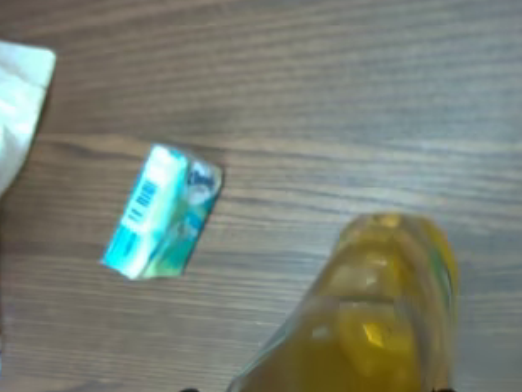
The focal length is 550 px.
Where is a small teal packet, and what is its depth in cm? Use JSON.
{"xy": [176, 190], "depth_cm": 30.1}
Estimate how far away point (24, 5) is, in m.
0.373
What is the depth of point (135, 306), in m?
0.358
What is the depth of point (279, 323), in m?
0.345
